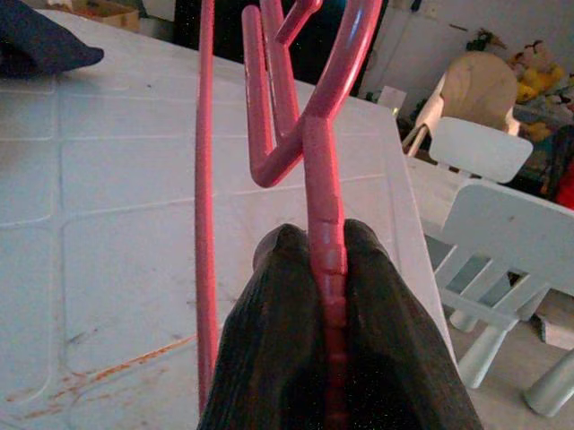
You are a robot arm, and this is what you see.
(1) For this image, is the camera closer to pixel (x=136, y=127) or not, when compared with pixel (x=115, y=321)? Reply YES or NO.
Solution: NO
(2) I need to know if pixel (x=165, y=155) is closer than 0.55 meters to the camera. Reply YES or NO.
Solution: YES
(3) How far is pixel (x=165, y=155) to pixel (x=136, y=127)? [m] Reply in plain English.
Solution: I get 0.058 meters.
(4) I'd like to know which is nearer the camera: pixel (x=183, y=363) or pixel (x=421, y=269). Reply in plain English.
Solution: Pixel (x=183, y=363) is closer to the camera.
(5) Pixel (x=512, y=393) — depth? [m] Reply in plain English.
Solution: Estimated at 1.089 meters.
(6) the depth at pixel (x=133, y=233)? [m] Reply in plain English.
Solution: Looks like 0.209 meters.
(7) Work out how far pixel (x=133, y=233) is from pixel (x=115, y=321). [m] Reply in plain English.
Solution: About 0.064 meters, straight-line.
